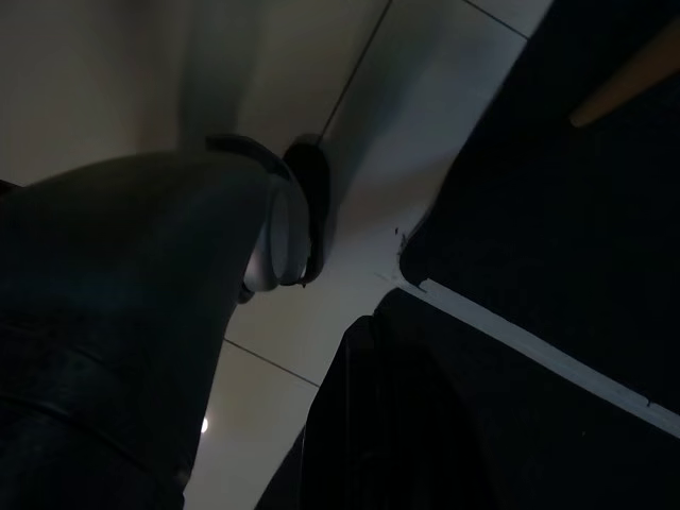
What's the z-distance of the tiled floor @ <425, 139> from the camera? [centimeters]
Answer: The depth is 55.9 centimeters.
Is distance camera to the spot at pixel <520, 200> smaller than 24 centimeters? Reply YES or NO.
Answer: NO
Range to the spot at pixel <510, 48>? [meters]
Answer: Somewhere near 0.532 meters.
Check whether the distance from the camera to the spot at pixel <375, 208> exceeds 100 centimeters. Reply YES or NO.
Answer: NO
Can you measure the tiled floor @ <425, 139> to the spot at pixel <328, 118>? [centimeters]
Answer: Just about 12.9 centimeters.
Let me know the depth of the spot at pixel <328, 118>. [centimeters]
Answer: Depth: 56.3 centimeters.
